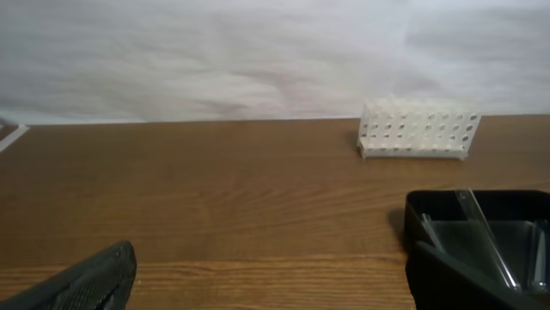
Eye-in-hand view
fingertip plane to the white perforated tube rack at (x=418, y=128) = 36.7 centimeters
left or right from the fingertips to the white perforated tube rack = right
